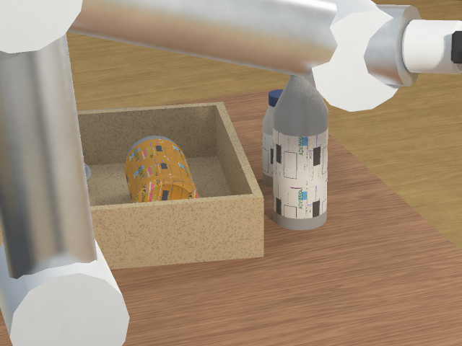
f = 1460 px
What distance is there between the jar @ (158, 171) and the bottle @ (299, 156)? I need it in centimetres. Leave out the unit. 16
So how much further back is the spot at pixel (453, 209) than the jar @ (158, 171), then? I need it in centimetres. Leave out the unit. 162
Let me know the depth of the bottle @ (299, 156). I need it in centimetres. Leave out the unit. 168
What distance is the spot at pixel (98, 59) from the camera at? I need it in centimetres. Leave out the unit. 426
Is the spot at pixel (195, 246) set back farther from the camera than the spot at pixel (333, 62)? yes
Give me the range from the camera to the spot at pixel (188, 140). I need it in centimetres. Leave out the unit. 190
